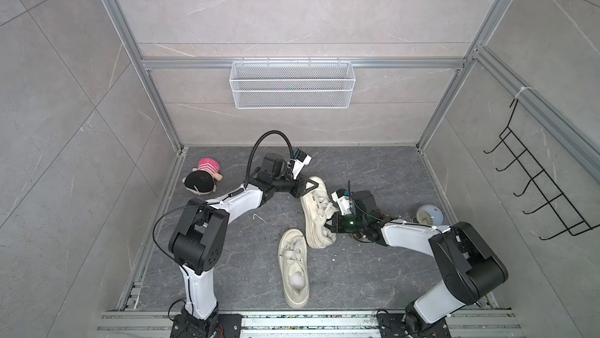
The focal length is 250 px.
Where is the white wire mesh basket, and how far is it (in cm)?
(249, 89), 95.6 cm
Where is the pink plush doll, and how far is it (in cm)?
(203, 178), 100.1 cm
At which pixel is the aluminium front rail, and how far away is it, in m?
(124, 336), 0.744 m
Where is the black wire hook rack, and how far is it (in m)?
(575, 224), 0.594 m
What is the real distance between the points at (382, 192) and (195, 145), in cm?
89.2
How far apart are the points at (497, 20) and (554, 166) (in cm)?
49.4
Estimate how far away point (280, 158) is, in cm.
75.6
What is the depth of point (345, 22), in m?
0.84
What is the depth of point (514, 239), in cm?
77.8
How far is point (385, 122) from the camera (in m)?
1.17
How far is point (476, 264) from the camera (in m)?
0.48
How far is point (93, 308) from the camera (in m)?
0.74
